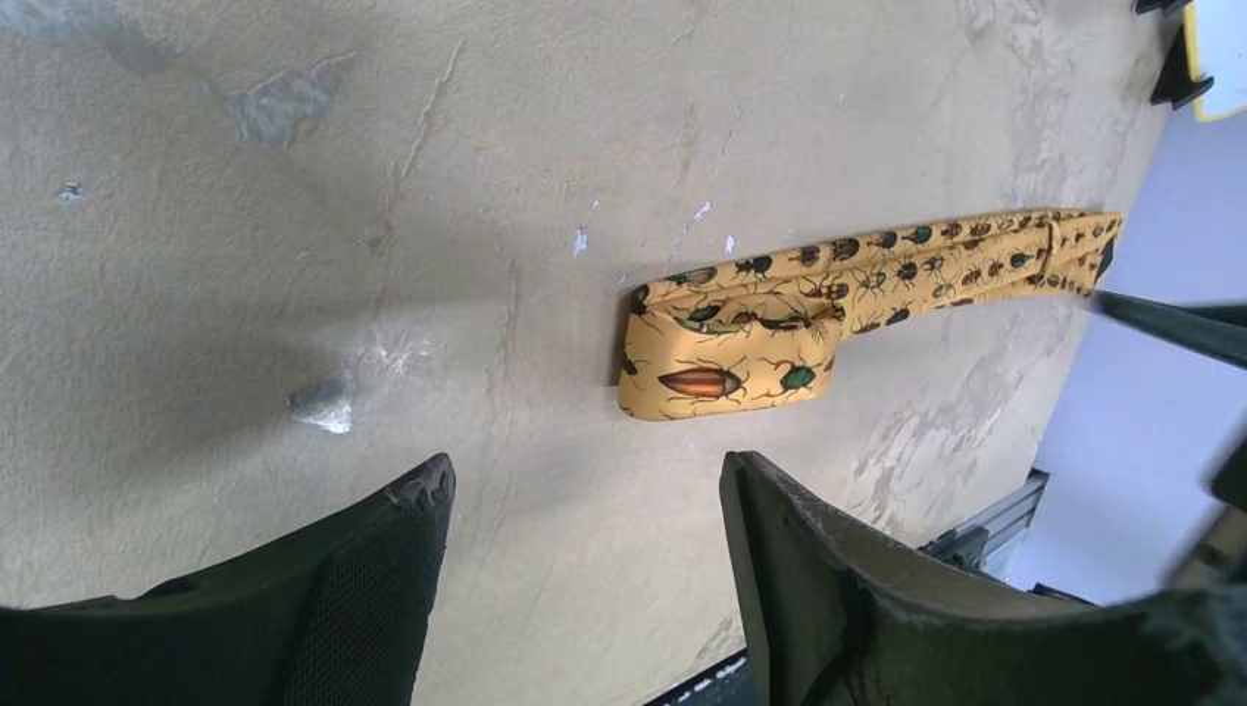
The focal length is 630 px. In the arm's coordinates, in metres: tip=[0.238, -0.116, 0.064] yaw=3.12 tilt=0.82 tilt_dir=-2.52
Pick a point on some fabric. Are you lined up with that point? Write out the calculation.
Fabric: at (738, 324)
Going straight down, the gripper lands at: (481, 389)
Error right in the image ≈ 0.082 m
Error up in the image ≈ 0.011 m
Image right, in the arm's axes = (cos(yaw), sin(yaw)) = (cos(3.12), sin(3.12)) = (-1.000, 0.022)
Image up, in the arm's axes = (-sin(yaw), cos(yaw)) = (-0.022, -1.000)
Move = error right × image right + error up × image up = 0.082 × (-1.000, 0.022) + 0.011 × (-0.022, -1.000) = (-0.082, -0.009) m
New position = tip + move = (0.238, -0.116) + (-0.082, -0.009) = (0.156, -0.125) m
Distance to move = √((-0.082)² + (-0.009)²) = 0.082 m
Lined up (within 0.02 m)? 0.082 ≥ 0.02, so no
